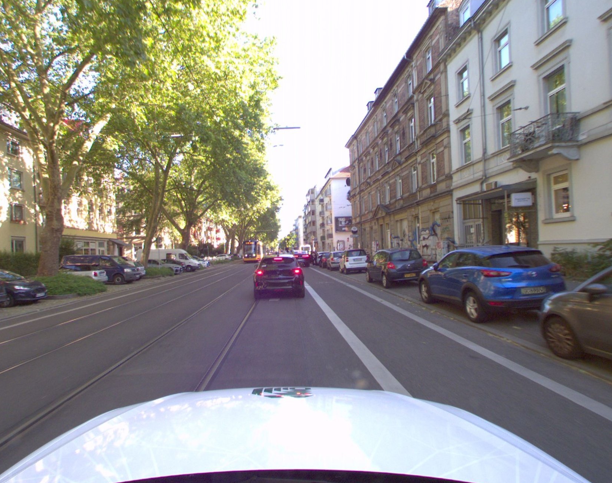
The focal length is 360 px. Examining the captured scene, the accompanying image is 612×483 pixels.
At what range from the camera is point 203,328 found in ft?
23.5

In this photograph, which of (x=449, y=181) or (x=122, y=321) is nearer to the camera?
(x=122, y=321)

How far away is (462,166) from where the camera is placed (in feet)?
66.9

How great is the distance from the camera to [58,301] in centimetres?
1406

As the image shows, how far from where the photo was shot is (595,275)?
4.95m

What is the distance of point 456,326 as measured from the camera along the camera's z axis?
296 inches

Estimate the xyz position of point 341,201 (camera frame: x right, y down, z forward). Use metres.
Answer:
(6.17, -7.04, 66.21)

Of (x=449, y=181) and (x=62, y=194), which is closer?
(x=62, y=194)

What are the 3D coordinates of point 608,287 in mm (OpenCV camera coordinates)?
(3817, 588, 4914)

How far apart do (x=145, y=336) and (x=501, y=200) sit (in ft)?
54.6

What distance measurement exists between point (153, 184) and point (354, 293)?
26.6 metres

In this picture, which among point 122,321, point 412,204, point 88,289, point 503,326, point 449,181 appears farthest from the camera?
point 412,204

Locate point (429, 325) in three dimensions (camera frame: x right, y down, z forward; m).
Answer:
(2.49, 1.70, 7.57)

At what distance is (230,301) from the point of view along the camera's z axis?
11.3 m

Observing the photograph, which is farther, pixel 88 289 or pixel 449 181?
pixel 449 181

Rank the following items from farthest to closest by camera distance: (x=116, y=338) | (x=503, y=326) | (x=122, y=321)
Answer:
(x=122, y=321) → (x=503, y=326) → (x=116, y=338)

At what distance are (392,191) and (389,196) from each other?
1.88 m

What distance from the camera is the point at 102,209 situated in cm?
4315

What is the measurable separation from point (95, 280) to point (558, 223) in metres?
20.7

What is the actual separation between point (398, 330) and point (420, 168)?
2127cm

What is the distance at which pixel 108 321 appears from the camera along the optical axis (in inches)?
330

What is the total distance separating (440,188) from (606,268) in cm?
1923

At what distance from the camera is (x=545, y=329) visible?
5645mm
